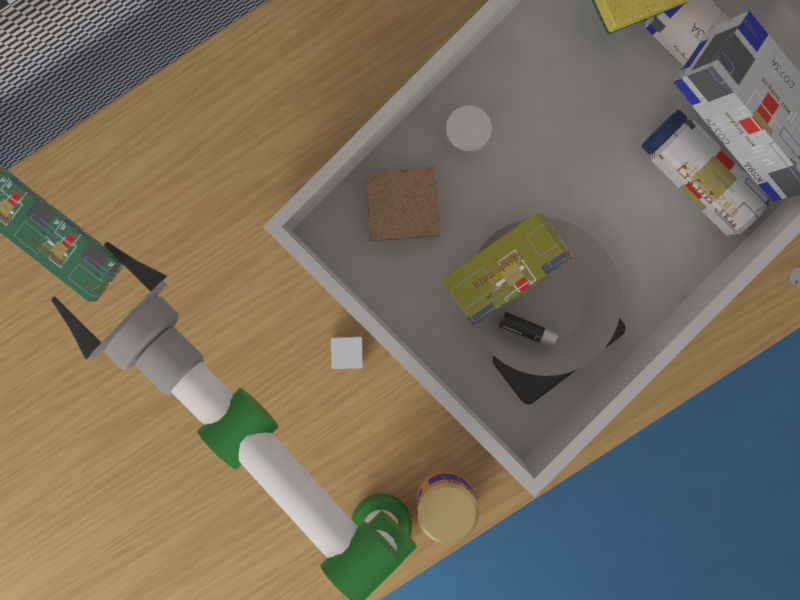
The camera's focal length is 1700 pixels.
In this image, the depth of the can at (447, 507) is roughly one hundred eighty-three centimetres.
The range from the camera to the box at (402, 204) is one hundred ninety-one centimetres.
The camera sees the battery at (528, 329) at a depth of one hundred eighty-nine centimetres.
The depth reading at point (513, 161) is one hundred ninety-four centimetres.
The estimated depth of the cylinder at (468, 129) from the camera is one hundred eighty-nine centimetres.
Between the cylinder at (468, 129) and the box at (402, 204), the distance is eleven centimetres.
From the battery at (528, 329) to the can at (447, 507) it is twenty-two centimetres.
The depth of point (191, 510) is one hundred ninety-five centimetres.
